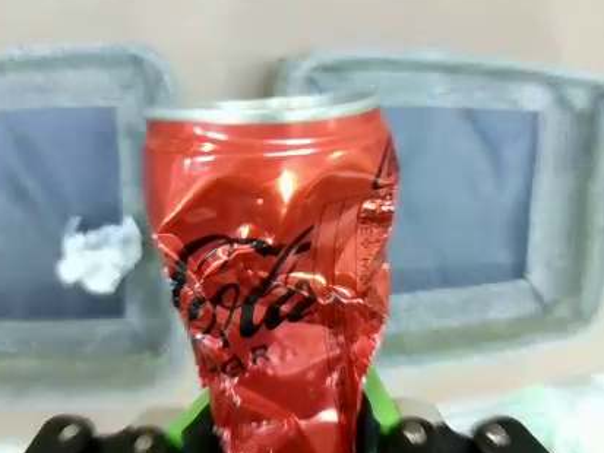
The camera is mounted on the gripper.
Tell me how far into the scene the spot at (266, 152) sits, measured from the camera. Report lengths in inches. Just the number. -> 3.6
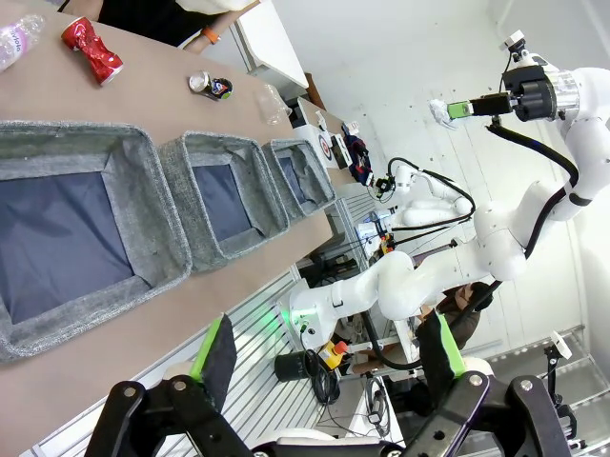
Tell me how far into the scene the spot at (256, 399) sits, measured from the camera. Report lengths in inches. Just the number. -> 31.3
